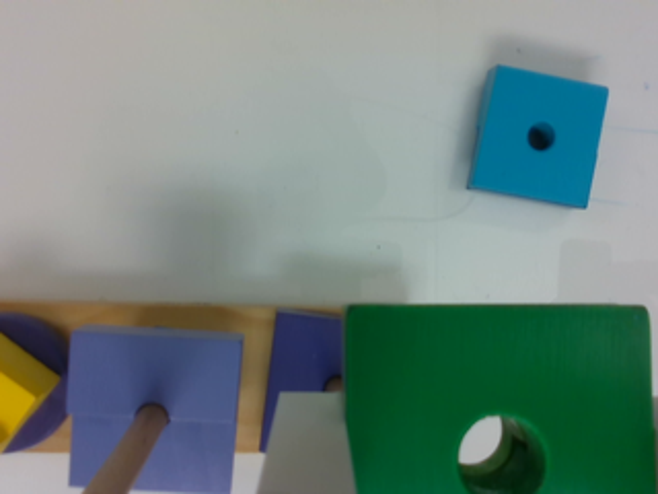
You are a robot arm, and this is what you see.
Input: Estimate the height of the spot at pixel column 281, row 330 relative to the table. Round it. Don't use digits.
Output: four centimetres
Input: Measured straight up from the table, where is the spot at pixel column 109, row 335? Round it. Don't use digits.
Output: nine centimetres
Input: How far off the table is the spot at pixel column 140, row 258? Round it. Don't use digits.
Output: zero centimetres
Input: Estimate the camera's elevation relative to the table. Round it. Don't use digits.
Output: thirty-nine centimetres
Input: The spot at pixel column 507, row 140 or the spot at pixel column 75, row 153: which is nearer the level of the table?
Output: the spot at pixel column 75, row 153
